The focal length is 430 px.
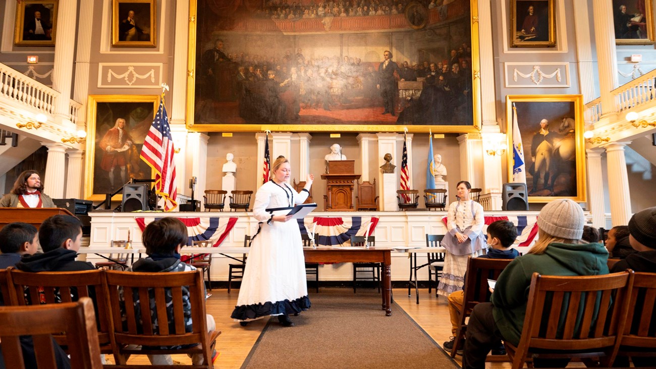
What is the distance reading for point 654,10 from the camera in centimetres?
1280

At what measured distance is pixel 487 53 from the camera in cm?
1246

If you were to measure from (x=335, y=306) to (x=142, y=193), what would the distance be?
223 inches

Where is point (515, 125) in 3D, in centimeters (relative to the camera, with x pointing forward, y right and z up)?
(1155, 508, 160)

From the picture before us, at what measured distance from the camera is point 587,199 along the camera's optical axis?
1188 centimetres

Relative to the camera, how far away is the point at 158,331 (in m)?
2.14

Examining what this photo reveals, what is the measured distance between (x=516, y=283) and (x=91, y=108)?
42.1 feet

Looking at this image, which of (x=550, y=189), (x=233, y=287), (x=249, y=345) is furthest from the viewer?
(x=550, y=189)

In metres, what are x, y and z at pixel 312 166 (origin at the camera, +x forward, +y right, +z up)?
(12.83, -0.48, 0.55)

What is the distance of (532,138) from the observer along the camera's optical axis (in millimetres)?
11930

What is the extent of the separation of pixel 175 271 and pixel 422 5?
40.4 feet

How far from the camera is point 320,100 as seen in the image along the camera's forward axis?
12.3m

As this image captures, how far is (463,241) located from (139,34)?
37.9ft

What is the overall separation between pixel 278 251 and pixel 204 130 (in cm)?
856

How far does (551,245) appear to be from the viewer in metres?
2.03

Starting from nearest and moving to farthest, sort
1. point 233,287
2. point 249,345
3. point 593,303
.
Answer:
1. point 593,303
2. point 249,345
3. point 233,287

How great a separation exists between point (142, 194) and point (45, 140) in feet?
12.5

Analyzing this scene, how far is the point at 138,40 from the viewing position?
499 inches

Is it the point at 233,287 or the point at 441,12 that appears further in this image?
the point at 441,12

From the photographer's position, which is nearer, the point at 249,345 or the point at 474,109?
the point at 249,345

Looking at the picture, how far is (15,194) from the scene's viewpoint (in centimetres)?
628

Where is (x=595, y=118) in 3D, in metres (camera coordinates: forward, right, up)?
(11.64, 7.31, 1.79)
